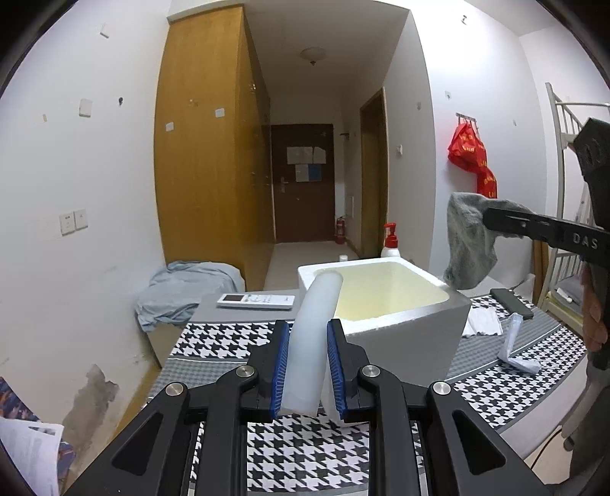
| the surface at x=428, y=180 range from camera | 1375 millimetres |
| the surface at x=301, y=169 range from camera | 3666 millimetres |
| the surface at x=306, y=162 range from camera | 3638 millimetres |
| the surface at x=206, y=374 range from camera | 337 millimetres |
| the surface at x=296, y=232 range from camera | 4023 millimetres |
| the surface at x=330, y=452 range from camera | 211 millimetres |
